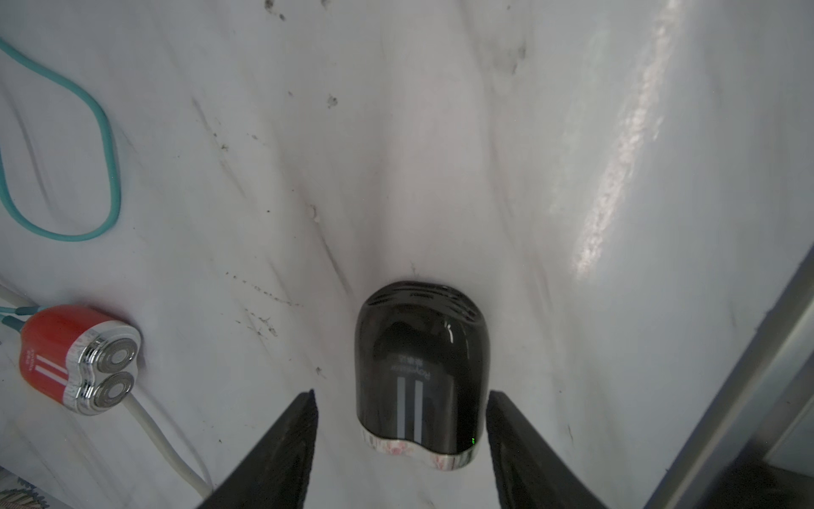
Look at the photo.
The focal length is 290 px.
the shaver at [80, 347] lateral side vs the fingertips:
left
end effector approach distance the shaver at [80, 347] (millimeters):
65
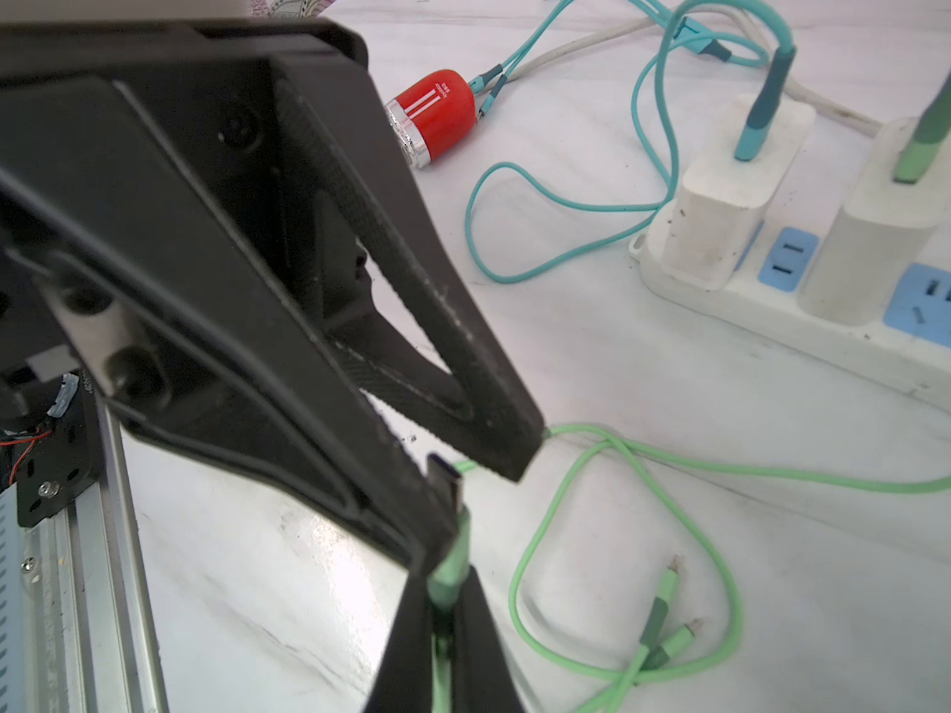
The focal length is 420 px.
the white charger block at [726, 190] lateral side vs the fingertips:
right
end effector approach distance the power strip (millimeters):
91
